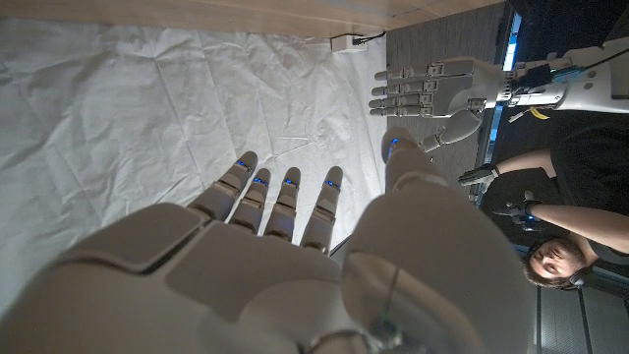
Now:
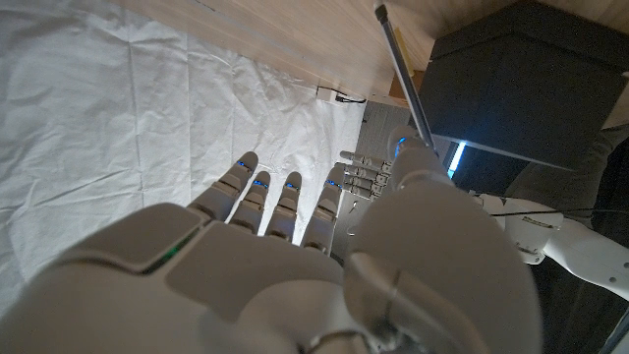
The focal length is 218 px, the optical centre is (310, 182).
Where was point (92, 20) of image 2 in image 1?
[121, 47]
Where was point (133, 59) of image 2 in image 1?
[161, 72]
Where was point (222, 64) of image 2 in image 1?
[235, 48]
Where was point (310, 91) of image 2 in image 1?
[324, 47]
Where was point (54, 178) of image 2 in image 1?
[139, 197]
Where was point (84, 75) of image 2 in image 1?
[130, 100]
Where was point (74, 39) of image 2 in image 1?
[113, 71]
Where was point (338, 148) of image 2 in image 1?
[368, 97]
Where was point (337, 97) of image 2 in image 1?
[354, 41]
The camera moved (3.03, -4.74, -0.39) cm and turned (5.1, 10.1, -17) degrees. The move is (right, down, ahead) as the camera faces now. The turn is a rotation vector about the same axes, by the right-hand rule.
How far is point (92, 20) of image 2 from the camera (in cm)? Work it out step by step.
Same point in image 1: (121, 47)
Lens distortion: small, but non-square pixels can throw off triangulation
Depth by eye ≈ 38.3 cm
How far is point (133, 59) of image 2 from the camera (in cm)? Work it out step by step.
Same point in image 1: (161, 72)
Lens distortion: small, but non-square pixels can throw off triangulation
Depth by eye ≈ 44.1 cm
